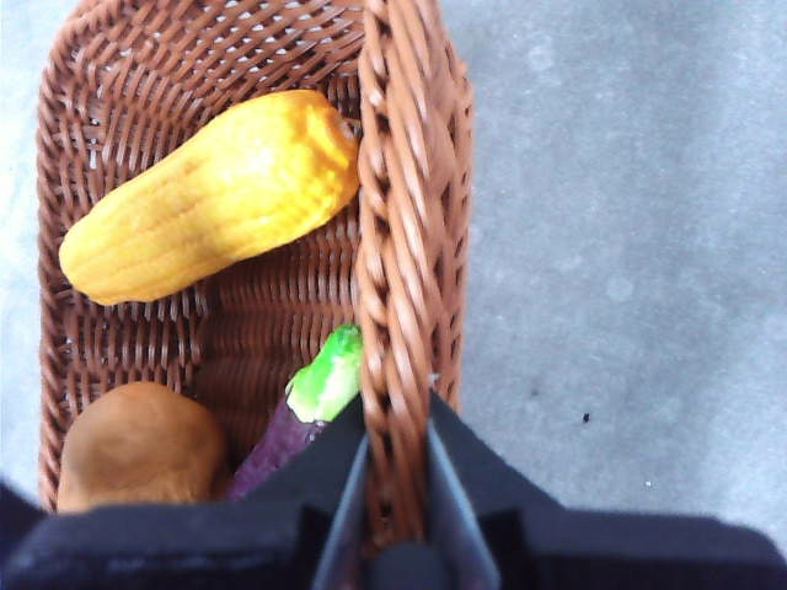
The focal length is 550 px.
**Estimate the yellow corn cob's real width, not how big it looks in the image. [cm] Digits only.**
4.1

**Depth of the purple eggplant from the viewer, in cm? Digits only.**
16.1

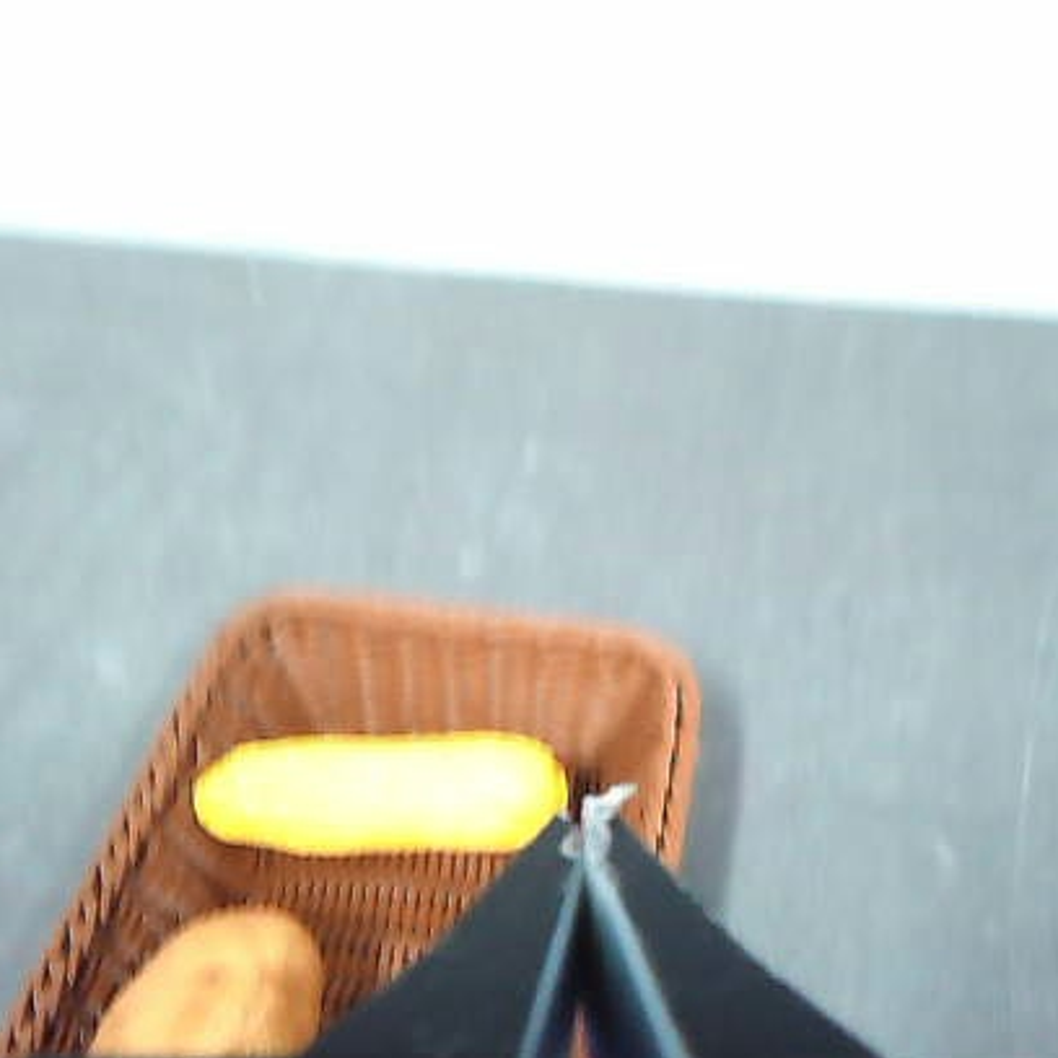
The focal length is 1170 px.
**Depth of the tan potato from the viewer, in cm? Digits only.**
35.1

